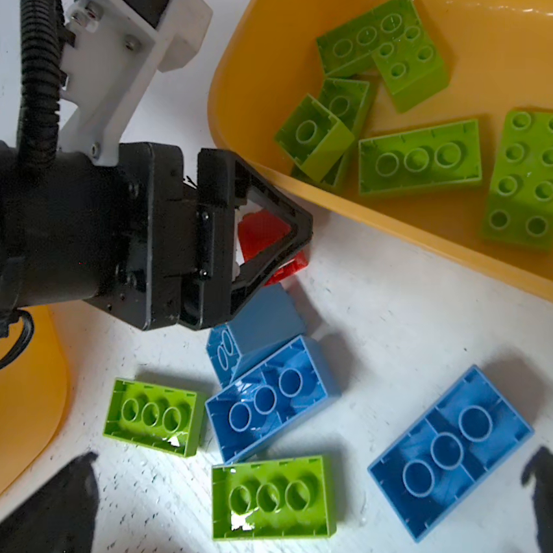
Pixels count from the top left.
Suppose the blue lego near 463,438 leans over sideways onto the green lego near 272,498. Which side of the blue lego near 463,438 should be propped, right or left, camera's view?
Left
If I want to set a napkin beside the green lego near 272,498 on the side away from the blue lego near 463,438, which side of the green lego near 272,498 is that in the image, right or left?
Left
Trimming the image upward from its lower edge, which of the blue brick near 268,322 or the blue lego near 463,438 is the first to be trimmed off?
The blue lego
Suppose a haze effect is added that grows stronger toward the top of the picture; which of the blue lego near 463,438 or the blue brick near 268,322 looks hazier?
The blue brick
